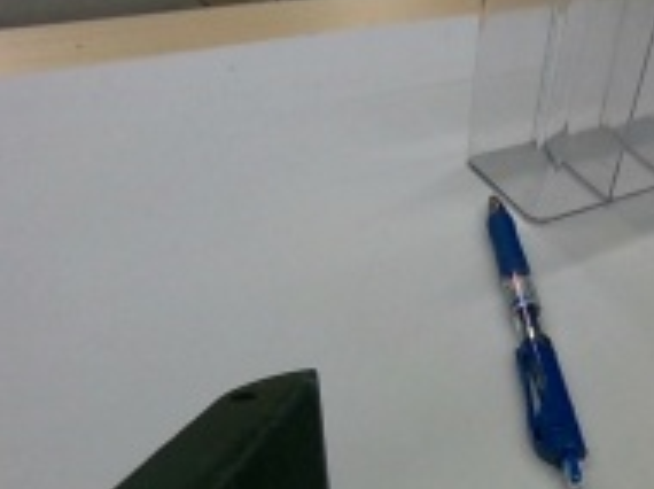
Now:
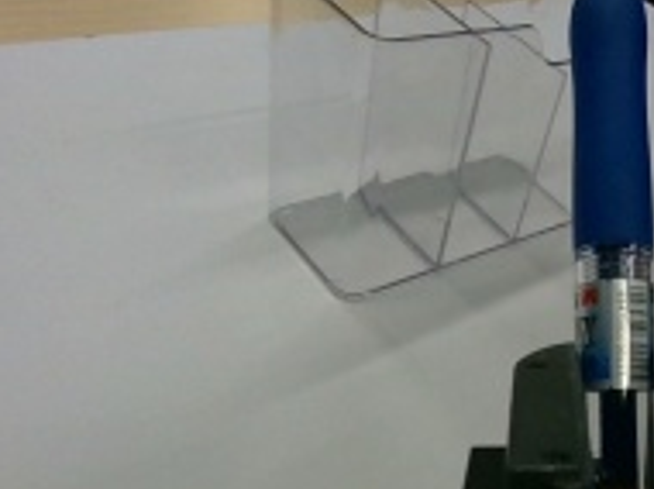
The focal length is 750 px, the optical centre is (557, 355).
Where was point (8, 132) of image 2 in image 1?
[264, 104]
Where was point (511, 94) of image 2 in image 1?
out of view
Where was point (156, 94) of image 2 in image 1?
[367, 75]
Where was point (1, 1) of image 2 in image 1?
[238, 15]
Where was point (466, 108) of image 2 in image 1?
[641, 52]
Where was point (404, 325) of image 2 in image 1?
[584, 245]
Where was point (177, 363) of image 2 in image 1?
[410, 267]
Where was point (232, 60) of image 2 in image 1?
[422, 47]
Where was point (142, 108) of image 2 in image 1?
[359, 85]
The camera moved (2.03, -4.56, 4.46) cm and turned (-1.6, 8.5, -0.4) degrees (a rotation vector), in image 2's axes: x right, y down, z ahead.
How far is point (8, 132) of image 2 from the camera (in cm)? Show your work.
In image 1: (264, 104)
Lens distortion: too large to triangulate
Estimated depth ≈ 28.8 cm
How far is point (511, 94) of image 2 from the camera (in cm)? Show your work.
In image 1: out of view, so can't triangulate
Estimated depth ≈ 25.7 cm
